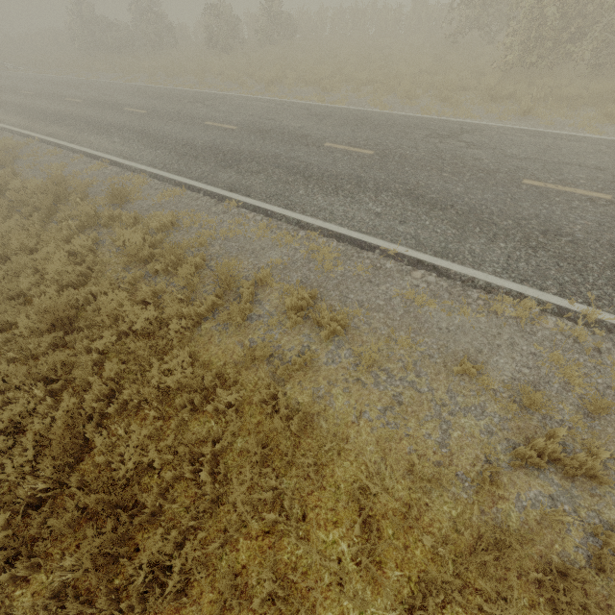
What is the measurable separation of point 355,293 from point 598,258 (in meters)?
4.59

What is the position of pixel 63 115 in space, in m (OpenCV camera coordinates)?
(-12.30, -9.68, 15.52)

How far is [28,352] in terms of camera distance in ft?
20.1

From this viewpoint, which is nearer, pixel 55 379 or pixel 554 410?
pixel 554 410

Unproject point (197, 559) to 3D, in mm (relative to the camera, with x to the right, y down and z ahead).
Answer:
(-1292, 2962, 3611)

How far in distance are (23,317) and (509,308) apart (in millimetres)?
9380

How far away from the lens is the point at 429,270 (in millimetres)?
6273

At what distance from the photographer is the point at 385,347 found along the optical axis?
208 inches

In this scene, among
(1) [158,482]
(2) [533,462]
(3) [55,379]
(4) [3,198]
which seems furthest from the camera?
(4) [3,198]

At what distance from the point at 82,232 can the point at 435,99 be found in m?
13.6

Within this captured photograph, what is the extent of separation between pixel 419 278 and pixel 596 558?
4480 mm

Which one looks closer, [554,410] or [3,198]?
[554,410]

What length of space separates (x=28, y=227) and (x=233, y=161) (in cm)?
610

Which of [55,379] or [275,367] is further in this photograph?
[55,379]

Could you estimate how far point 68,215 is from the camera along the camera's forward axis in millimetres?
9211

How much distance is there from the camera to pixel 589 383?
4.53 m

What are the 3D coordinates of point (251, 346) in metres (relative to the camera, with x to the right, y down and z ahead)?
(-1.03, 0.71, 5.63)

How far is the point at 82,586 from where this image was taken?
3.67 metres

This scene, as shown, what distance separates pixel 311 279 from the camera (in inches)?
257

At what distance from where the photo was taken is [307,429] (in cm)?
468

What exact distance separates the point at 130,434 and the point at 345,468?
3.13 metres

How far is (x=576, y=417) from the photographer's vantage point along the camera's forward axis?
13.8 ft

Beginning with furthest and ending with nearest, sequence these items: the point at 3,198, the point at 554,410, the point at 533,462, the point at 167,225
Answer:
1. the point at 3,198
2. the point at 167,225
3. the point at 554,410
4. the point at 533,462
